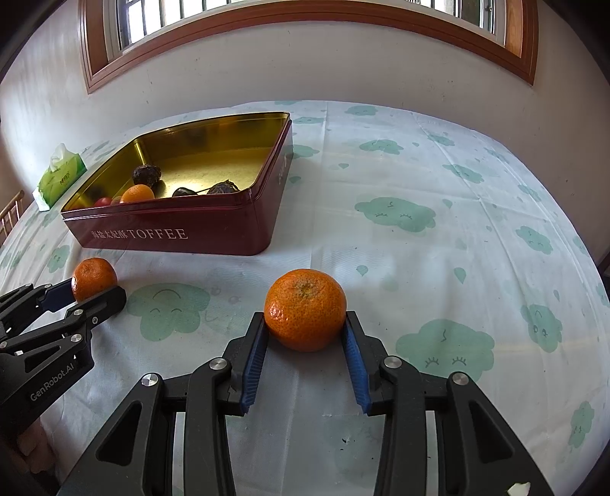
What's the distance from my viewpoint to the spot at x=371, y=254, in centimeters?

15.9 cm.

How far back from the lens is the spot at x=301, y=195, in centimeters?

20.6 cm.

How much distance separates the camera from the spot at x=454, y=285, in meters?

0.140 m.

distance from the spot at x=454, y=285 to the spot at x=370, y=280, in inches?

2.5 in.

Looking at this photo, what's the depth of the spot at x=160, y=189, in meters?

0.229 m.

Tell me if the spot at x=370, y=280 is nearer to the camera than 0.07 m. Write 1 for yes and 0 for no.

0

